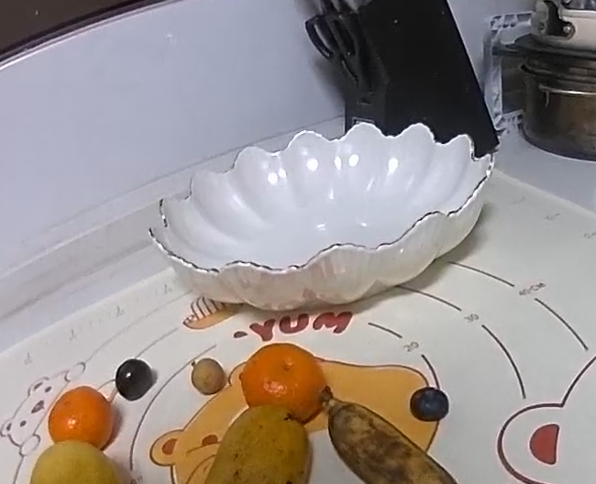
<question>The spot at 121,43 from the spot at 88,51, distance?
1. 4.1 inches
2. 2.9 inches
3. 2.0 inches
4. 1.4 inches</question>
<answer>4. 1.4 inches</answer>
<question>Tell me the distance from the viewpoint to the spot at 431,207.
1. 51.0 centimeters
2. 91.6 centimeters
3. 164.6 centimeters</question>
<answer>1. 51.0 centimeters</answer>
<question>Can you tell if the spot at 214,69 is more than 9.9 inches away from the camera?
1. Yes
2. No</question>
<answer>1. Yes</answer>
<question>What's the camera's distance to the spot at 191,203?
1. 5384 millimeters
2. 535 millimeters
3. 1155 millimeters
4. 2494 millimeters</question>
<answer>2. 535 millimeters</answer>
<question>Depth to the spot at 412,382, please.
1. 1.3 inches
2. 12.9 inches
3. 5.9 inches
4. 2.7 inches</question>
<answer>2. 12.9 inches</answer>
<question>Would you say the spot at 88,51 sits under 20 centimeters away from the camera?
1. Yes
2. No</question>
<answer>2. No</answer>
